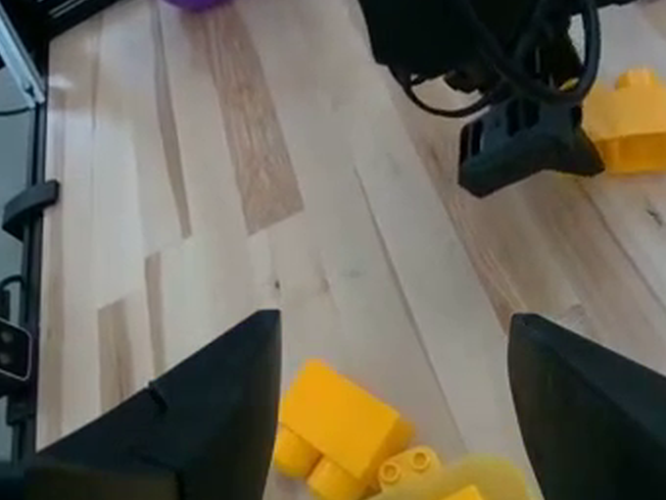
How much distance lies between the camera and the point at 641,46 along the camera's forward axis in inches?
16.24

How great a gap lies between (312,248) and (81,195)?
0.249 m

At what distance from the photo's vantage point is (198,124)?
21.63 inches

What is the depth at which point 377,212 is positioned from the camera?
429mm

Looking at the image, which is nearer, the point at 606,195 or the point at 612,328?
the point at 612,328

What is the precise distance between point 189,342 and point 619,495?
388 millimetres

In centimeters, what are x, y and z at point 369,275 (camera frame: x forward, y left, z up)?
(40.6, -2.3, -1.6)

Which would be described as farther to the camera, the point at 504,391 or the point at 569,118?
the point at 504,391

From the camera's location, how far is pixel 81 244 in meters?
0.530

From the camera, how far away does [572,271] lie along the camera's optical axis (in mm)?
356

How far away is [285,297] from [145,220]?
0.159 m

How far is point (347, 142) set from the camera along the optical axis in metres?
0.472

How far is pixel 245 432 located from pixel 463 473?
0.204 meters

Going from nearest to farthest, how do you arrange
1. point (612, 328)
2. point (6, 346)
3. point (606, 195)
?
point (612, 328)
point (606, 195)
point (6, 346)

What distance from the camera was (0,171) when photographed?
2230 millimetres

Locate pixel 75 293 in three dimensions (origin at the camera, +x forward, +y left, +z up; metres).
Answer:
(0.504, 0.202, -0.034)

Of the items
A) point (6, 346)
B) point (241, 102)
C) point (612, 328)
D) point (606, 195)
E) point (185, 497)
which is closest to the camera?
point (185, 497)

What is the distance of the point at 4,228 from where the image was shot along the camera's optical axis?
57.8 centimetres

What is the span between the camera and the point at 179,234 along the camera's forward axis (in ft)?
1.611

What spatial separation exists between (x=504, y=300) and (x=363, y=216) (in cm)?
11.5

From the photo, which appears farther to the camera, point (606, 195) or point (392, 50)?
point (606, 195)

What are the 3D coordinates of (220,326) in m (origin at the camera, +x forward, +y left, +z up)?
(0.433, 0.076, -0.051)

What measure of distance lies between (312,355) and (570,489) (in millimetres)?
314
